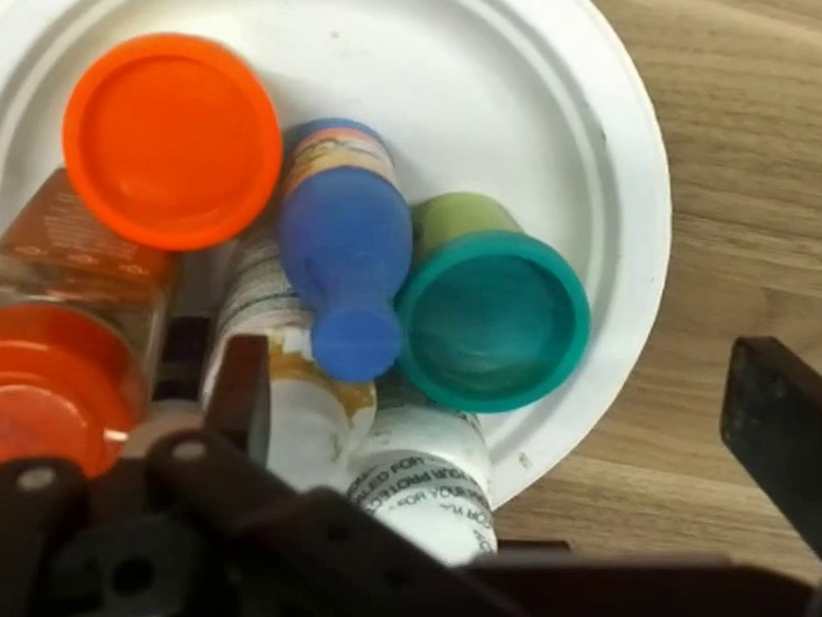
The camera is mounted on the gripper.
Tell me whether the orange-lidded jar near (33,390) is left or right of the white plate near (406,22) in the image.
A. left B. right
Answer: A.
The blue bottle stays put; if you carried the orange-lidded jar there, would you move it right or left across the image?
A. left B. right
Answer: B.
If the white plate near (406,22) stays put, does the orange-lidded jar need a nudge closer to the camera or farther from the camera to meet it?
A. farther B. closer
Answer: A.
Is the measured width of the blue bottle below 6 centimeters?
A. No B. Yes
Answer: B.
